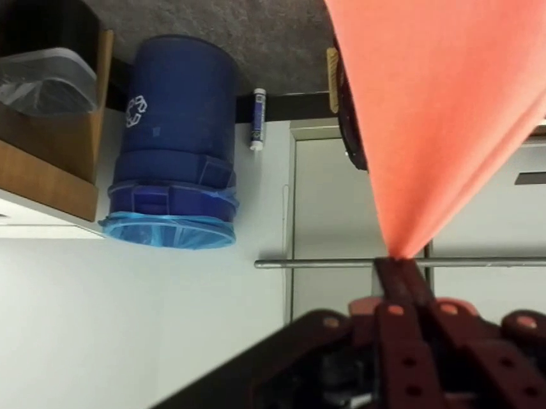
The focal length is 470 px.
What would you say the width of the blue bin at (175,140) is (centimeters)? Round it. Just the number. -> 53
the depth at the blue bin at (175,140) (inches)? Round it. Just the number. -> 85
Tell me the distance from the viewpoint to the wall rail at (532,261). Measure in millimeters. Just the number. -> 2187
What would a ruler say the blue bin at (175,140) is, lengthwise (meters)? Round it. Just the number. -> 1.03
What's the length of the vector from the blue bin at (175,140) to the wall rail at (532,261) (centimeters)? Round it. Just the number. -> 175
